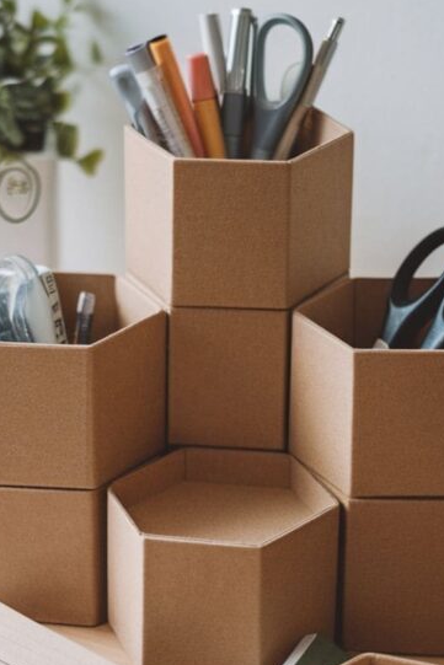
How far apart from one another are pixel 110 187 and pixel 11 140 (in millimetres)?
178

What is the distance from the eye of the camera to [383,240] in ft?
3.60

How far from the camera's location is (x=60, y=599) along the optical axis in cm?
82

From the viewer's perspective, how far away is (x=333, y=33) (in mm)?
850

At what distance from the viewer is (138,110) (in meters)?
0.86

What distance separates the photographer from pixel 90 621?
822 mm

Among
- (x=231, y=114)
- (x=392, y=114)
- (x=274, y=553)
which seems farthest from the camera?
(x=392, y=114)

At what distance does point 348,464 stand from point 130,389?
13 centimetres

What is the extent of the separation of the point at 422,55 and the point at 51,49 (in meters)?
0.36

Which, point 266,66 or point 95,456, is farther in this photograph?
point 266,66

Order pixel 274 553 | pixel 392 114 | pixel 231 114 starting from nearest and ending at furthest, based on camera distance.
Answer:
pixel 274 553 < pixel 231 114 < pixel 392 114

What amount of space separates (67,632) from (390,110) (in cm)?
47

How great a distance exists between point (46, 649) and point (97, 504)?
3.8 inches

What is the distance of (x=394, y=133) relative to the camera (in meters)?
1.07

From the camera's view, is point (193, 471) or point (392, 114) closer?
point (193, 471)

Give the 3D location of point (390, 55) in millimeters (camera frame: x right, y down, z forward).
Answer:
(122, -201, 1055)

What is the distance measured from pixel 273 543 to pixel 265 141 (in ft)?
0.85

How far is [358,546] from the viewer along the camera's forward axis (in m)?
0.79

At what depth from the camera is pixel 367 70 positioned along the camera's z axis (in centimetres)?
107

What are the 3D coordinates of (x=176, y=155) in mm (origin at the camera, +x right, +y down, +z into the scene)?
(-27, -105, 856)

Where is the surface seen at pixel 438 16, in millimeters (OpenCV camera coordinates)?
(152, -222, 1026)

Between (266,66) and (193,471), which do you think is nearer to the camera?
(193,471)

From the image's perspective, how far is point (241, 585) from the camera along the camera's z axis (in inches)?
28.9
